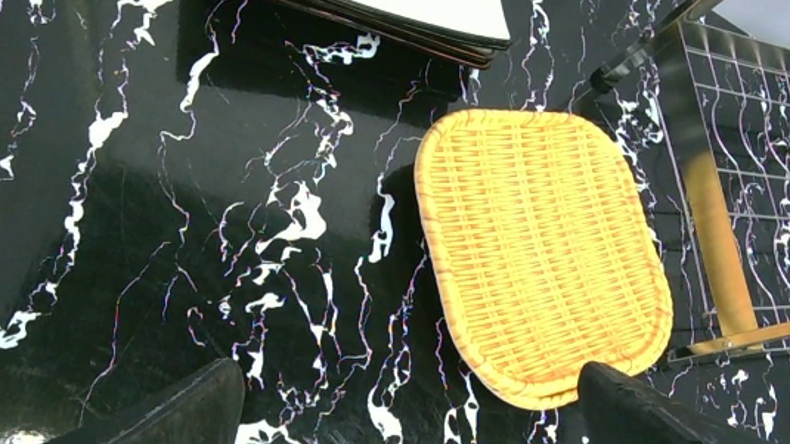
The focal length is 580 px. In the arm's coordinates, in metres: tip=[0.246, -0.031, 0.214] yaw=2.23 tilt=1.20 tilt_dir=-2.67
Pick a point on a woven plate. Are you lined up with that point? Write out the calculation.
Woven plate: at (550, 273)
Going straight down, the gripper lands at: (266, 426)
Offset right in the picture ≈ 0.189 m
Offset up in the picture ≈ 0.114 m
Picture right, in the arm's axes = (cos(yaw), sin(yaw)) = (cos(2.23), sin(2.23)) = (-0.612, 0.790)
Picture up, in the arm's axes = (-sin(yaw), cos(yaw)) = (-0.790, -0.612)
Move = offset right · picture right + offset up · picture up = 0.189 · (-0.612, 0.790) + 0.114 · (-0.790, -0.612) = (-0.206, 0.080) m
Goal = tip + move = (0.246, -0.031) + (-0.206, 0.080) = (0.040, 0.049) m
Distance to move = √((-0.206)² + 0.080²) = 0.221 m
Lined up (within 0.02 m)? 0.221 ≥ 0.02, so no
